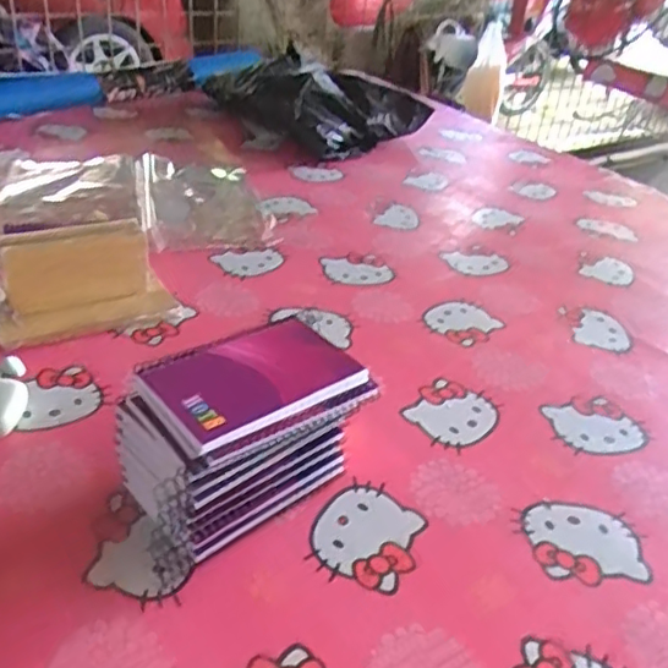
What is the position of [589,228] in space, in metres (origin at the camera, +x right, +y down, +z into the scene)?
(0.352, -0.146, 0.982)

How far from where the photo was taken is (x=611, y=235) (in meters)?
0.968

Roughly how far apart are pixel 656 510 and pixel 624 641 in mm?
129

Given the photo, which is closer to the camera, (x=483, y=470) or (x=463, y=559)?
(x=463, y=559)

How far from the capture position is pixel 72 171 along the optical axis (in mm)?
940

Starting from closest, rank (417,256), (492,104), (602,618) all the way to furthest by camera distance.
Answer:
(602,618) → (417,256) → (492,104)

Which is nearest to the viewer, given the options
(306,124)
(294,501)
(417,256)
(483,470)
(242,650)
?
(242,650)

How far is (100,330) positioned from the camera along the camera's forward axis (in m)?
0.658

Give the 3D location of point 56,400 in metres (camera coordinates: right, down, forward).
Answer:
(-0.223, 0.054, 0.573)

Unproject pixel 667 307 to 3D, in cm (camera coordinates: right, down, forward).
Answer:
(38.2, -3.0, 81.6)

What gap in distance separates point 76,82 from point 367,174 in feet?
1.754

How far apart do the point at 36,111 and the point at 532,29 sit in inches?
52.89

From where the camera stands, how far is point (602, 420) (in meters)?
0.620

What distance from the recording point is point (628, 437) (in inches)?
23.82

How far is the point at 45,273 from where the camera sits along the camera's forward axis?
0.648 m

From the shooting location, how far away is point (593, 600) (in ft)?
1.518

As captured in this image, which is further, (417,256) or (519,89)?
(519,89)

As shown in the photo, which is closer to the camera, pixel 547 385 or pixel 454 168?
pixel 547 385

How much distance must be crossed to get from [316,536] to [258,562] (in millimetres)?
43

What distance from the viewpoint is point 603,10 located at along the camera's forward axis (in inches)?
69.35

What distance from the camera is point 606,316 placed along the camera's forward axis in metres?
0.780

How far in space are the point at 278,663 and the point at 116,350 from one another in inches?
13.38

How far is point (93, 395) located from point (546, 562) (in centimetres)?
36.9
